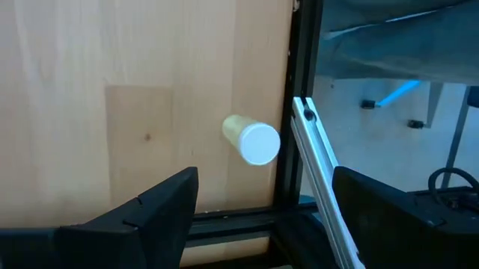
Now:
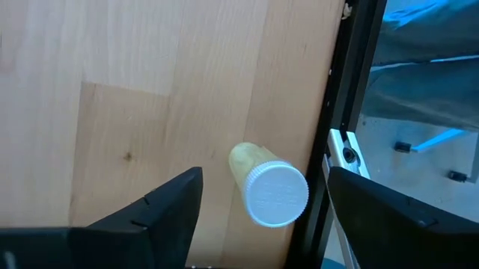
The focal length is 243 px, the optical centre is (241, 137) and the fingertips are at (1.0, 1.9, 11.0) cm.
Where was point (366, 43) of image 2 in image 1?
[313, 29]
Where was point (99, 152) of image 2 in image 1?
[125, 138]
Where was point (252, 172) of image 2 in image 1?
[241, 134]
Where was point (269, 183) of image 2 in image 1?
[254, 137]
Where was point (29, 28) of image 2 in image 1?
[60, 49]
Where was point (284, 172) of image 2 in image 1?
[263, 129]
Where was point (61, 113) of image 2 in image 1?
[93, 111]
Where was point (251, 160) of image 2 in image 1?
[238, 126]
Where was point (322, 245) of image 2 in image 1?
[298, 183]
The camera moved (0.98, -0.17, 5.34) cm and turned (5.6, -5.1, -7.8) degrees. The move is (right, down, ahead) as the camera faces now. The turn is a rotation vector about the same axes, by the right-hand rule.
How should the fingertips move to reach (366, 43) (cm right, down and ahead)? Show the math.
Match in image 1: (313, 29)
Lens distortion: small
Corrected for the turn = (313, 29) rotated by (-5.6, 5.1, 7.8) degrees = (347, 65)
Disparity in y = 65 − 43 = 22 px
Pixels from centre = 65 − 137 = -72 px
Depth = (focal length × move down − pixels from centre × move ahead) ÷ disparity = (243 × (-0.17) − (-72) × 5.34) ÷ 22 = (-41.31 − (-384.48)) ÷ 22 = 343.17 ÷ 22 = 15.6 cm
Right of the camera = (x − centre x) × depth ÷ focal length = (366 − 241) × 15.6 ÷ 243 = 8.0 cm
Down from the camera = (y − centre y) × depth ÷ focal length = (43 − 137) × 15.6 ÷ 243 = -6.0 cm
From the fingertips = (right, down, depth) − fingertips = (8.0, -6.0, 15.6) − (1.0, 1.9, 11.0) = (7.0, -7.9, 4.6) cm
Would the fingertips close on that exact spot? no
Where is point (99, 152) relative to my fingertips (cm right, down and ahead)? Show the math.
Match in image 1: (125, 138)
Lens distortion: small
Corrected for the turn = (125, 138) rotated by (-5.6, 5.1, 7.8) degrees = (150, 147)
Disparity in x = 150 − 99 = 51 px
Pixels from centre = 150 − 241 = -91 px
Depth = (focal length × move right − pixels from centre × move ahead) ÷ disparity = (243 × 0.98 − (-91) × 5.34) ÷ 51 = (238.14 − (-485.94)) ÷ 51 = 724.08 ÷ 51 = 14.2 cm
Right of the camera = (x − centre x) × depth ÷ focal length = (99 − 241) × 14.2 ÷ 243 = -8.3 cm
Down from the camera = (y − centre y) × depth ÷ focal length = (152 − 137) × 14.2 ÷ 243 = 0.9 cm
From the fingertips = (right, down, depth) − fingertips = (-8.3, 0.9, 14.2) − (1.0, 1.9, 11.0) = (-9.3, -1.0, 3.2) cm
Would the fingertips close on that exact spot? no
